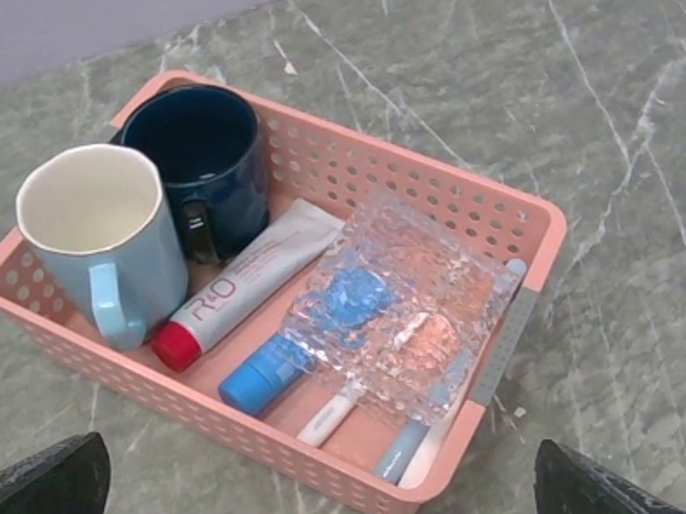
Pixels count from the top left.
Along the image's vertical axis, the dark blue mug seen at (195,127) is displaced from the white toothpaste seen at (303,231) in this direction: up.
From the white toothpaste seen at (303,231), the spot where the basket seen at (332,164) is lies, in the camera's frame, 2.1 centimeters to the right, 4.2 centimeters up and 2.2 centimeters back.
In the image, the basket seen at (332,164) is, relative to the dark blue mug seen at (195,127), on the right.
Moving the basket seen at (332,164) over to the light blue mug seen at (98,228) requires a horizontal shift in the frame to the left.
Along the image's vertical axis, the dark blue mug seen at (195,127) is displaced from the light blue mug seen at (98,228) in this direction: up.
